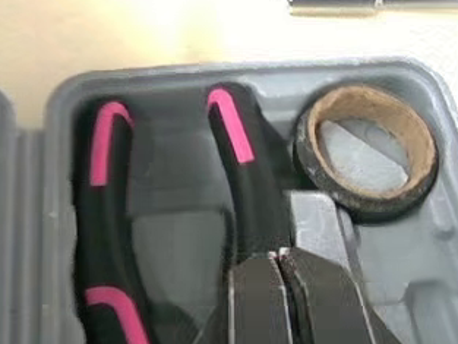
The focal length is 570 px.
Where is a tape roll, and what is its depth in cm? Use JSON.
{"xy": [347, 103], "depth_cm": 17.4}
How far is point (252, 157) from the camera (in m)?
0.16
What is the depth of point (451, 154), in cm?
16.9
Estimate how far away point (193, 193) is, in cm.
16.5
